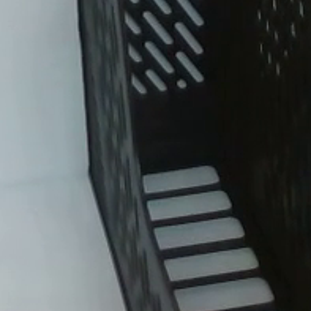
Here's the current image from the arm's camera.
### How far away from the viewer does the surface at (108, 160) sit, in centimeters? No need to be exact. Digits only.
51

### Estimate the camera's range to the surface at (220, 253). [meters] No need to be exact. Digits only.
0.55

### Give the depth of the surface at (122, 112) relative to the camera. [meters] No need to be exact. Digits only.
0.42

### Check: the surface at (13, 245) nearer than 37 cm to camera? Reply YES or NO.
NO

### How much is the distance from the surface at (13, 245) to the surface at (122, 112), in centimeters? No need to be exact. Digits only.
18

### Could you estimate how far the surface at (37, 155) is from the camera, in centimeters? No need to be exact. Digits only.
59

